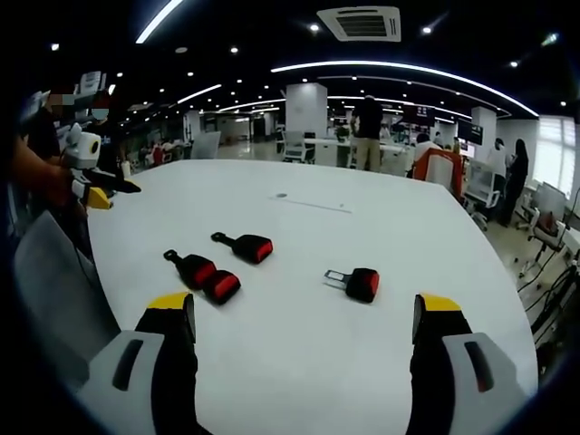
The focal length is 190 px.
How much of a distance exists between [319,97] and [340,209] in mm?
5722

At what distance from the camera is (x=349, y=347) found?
0.624ft

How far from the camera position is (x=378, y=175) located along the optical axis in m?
1.03

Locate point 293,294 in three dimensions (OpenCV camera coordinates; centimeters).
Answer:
(-0.4, 12.6, 28.1)

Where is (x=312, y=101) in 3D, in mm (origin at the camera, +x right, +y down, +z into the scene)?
(493, -3373, 5041)

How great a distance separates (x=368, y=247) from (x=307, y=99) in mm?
5837

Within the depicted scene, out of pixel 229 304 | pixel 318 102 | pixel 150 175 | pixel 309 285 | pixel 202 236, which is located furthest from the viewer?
pixel 318 102

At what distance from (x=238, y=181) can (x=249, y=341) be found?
2.538 feet

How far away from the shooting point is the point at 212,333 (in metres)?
0.20

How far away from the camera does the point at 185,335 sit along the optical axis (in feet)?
0.21

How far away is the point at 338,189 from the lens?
76.1cm

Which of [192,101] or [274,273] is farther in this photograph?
[192,101]

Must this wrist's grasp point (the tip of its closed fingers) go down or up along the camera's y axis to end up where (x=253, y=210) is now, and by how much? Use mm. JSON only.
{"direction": "up", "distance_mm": 70}

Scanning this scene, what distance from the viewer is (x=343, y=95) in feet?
18.61

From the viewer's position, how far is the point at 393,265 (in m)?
0.33

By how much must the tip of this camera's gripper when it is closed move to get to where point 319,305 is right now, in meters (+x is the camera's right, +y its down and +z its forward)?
(0.031, 0.074, 0.132)

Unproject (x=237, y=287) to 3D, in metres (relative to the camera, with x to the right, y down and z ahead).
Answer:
(-0.090, 0.116, 0.274)

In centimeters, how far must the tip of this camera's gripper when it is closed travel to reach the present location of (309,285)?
18.3

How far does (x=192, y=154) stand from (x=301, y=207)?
170.3 cm

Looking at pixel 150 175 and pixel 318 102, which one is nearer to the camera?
pixel 150 175

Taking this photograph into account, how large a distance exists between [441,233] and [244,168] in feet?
3.63

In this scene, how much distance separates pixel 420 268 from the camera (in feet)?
1.03

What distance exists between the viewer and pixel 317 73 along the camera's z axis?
4.55m

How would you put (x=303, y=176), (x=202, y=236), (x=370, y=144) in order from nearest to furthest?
(x=202, y=236) < (x=303, y=176) < (x=370, y=144)

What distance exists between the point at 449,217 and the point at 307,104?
18.527 feet

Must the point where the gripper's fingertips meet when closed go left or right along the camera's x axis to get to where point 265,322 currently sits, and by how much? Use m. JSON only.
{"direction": "left", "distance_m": 0.045}

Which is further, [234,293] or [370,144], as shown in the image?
[370,144]
